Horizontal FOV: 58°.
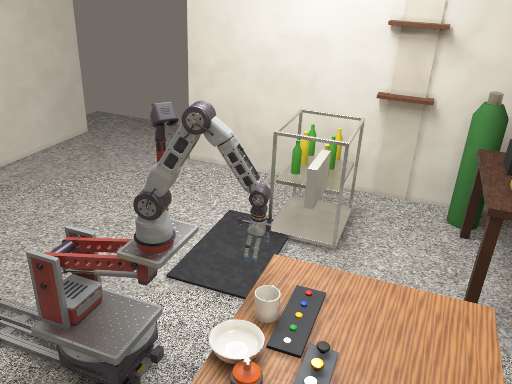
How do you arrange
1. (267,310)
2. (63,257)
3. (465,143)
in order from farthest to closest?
(465,143)
(63,257)
(267,310)

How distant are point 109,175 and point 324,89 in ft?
7.393

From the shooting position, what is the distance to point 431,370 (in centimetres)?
148.1

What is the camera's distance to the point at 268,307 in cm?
161.3

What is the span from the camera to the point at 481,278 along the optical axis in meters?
2.805

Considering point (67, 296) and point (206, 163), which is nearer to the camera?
point (67, 296)

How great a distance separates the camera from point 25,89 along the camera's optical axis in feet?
15.581

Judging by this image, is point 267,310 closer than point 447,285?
Yes

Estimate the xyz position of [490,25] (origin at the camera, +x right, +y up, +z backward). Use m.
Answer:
(1.824, 1.295, -3.582)

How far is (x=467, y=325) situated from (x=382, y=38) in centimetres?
286.0

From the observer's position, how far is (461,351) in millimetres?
1563

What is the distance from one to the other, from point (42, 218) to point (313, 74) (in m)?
2.652

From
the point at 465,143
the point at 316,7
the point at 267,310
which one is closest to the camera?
the point at 267,310

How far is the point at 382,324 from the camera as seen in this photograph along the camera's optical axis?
5.473 ft

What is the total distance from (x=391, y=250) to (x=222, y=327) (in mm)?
2297

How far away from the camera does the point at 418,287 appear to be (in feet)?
10.267

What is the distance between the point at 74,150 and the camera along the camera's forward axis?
5.150 meters

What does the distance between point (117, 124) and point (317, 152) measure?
2.928m

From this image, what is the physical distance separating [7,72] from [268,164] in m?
2.722

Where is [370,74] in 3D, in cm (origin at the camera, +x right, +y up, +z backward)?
(100.6, 103.2, -404.4)

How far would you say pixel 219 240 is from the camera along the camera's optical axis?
3.515m

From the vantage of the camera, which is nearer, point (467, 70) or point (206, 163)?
point (467, 70)

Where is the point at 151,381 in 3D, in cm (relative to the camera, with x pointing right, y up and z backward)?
(-52.6, -95.4, -231.8)
